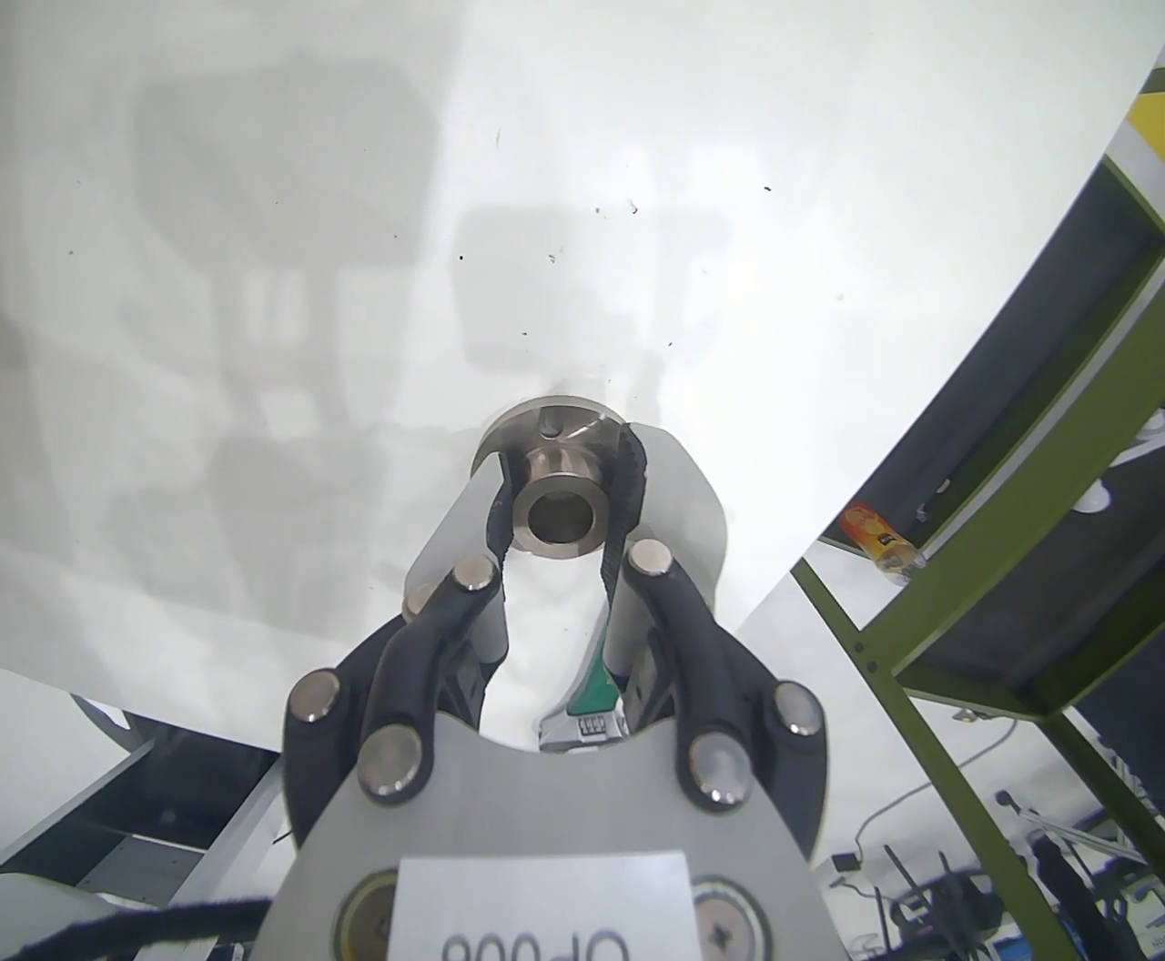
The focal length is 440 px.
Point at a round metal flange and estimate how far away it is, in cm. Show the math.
Pixel: (560, 445)
Edge pixels: (532, 552), (554, 396)
Size in pixels = √((554 − 532)² + (552 − 396)²) = 158 px
Real size ≈ 4.4 cm
Distance = focal length × real size / size in pixels = 440 × 4.4 / 158 = 12.3 cm
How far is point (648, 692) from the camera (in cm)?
7.7
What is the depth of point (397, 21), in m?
0.085
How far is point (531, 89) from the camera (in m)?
0.092
